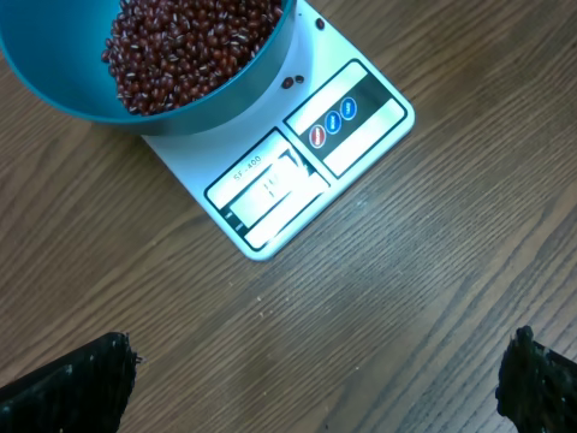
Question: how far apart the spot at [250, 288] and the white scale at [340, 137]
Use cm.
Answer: approximately 12.1 centimetres

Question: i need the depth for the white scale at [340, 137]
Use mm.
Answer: approximately 264 millimetres

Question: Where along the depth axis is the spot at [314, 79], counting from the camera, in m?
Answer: approximately 0.269 metres

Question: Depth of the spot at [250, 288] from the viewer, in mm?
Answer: approximately 275 millimetres

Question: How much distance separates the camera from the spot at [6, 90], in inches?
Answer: approximately 13.4 inches

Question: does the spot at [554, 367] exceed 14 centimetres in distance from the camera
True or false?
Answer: false

